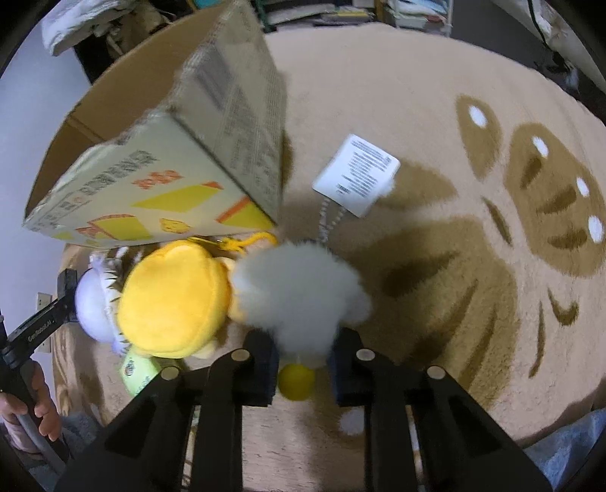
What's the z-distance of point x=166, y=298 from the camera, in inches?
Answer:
4.4 in.
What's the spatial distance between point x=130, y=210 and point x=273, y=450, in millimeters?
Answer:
179 mm.
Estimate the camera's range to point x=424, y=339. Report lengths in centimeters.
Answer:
11.6 cm.
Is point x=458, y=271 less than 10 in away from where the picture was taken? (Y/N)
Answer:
Y.
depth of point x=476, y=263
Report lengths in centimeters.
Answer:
11.7 cm.
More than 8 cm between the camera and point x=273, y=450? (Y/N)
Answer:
Y.
